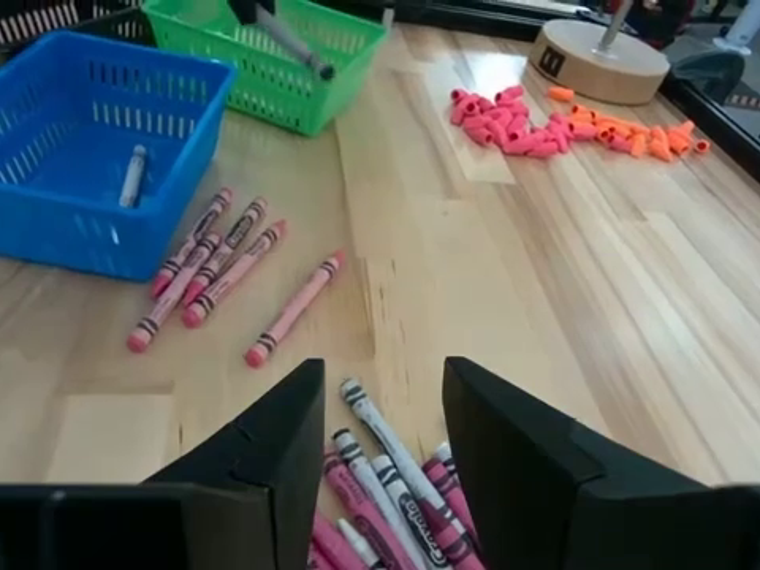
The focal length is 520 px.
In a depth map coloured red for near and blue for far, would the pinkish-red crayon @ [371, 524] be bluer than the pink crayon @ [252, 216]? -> no
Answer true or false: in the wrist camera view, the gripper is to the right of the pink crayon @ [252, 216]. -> true
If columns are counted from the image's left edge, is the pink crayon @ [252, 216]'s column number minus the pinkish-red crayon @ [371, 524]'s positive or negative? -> negative
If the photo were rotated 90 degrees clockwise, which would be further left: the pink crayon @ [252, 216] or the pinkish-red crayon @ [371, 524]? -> the pinkish-red crayon
